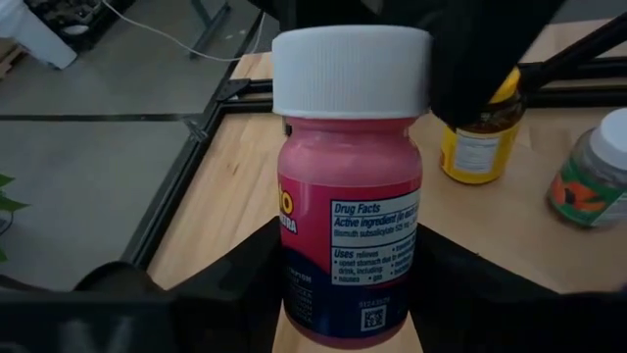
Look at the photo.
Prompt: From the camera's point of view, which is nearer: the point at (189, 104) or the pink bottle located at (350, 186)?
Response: In the depth comparison of the point at (189, 104) and the pink bottle located at (350, 186), the closer one is the pink bottle located at (350, 186).

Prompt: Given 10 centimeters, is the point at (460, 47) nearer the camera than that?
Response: Yes.

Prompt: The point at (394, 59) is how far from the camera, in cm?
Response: Looking through the camera, the point at (394, 59) is about 6.2 centimeters away.

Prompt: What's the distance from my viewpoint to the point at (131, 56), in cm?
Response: Looking through the camera, the point at (131, 56) is about 289.3 centimeters away.

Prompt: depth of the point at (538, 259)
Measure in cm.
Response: In camera coordinates, the point at (538, 259) has a depth of 30.7 centimeters.

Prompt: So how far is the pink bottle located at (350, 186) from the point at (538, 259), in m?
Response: As the crow flies, the pink bottle located at (350, 186) to the point at (538, 259) is 0.327 meters.

